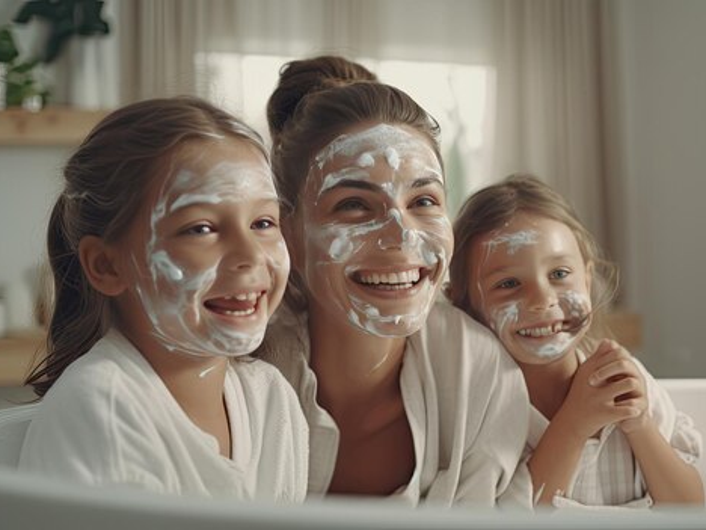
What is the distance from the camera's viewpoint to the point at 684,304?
4057 millimetres

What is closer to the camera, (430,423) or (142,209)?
(142,209)

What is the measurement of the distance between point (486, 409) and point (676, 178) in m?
3.39

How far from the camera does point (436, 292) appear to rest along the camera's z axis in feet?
2.90

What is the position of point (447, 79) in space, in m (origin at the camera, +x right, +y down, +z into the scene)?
(0.37, -0.73, 4.06)

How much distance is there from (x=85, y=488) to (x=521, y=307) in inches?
21.7

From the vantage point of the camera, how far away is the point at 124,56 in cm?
356

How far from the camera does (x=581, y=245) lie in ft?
3.42

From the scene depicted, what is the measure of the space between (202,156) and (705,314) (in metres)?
3.52

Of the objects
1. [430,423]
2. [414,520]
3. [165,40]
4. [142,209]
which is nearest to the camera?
[414,520]

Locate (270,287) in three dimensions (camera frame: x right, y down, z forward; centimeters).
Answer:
(-6, 2, 77)

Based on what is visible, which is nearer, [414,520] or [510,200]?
[414,520]

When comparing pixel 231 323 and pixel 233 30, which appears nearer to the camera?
pixel 231 323

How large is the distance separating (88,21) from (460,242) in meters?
2.35

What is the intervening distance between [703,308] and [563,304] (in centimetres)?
319

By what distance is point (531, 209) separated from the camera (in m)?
1.00

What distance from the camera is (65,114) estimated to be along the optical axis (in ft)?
9.90

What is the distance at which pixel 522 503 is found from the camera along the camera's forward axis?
916 millimetres

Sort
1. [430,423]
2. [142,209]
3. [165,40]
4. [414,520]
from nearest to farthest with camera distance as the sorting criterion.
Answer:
1. [414,520]
2. [142,209]
3. [430,423]
4. [165,40]

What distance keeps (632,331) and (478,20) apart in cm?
138

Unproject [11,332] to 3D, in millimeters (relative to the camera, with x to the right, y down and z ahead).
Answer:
(-981, 195, 3006)

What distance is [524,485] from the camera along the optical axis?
36.3 inches

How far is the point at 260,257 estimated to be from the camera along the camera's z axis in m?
0.75
